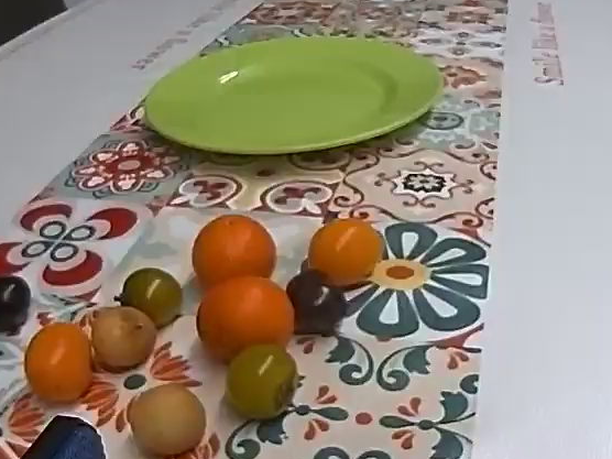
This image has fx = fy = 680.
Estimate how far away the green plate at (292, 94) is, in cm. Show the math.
Actual span ≈ 21.6 cm
Edges: (144, 112), (440, 77)
Apparent span = √((440 - 144)² + (112 - 77)²) = 298 px
Depth = focal length · actual span / apparent span = 680 · 21.6 / 298 = 49.3 cm
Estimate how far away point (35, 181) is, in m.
0.42
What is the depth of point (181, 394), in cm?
23.2
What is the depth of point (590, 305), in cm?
30.3
